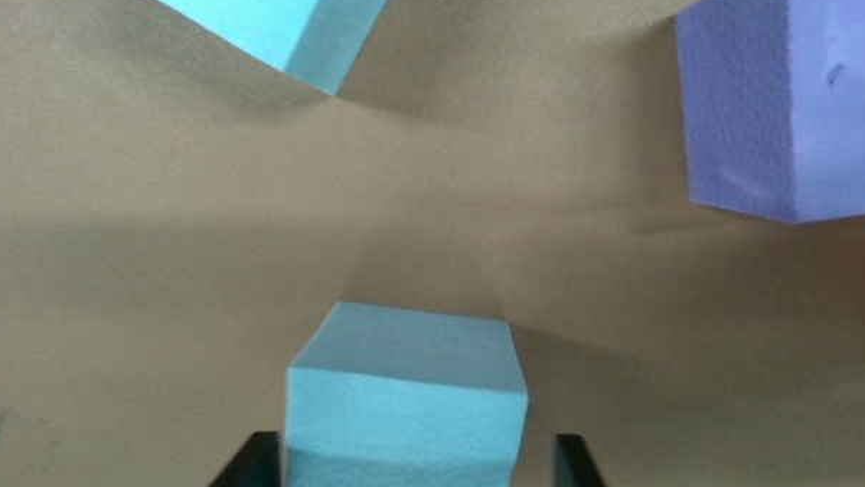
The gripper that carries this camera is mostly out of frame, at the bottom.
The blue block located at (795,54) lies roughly 0.14 metres from the fingertips.
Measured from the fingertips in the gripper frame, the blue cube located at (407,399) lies 0.00 metres left, 0.03 metres up and 0.03 metres back.
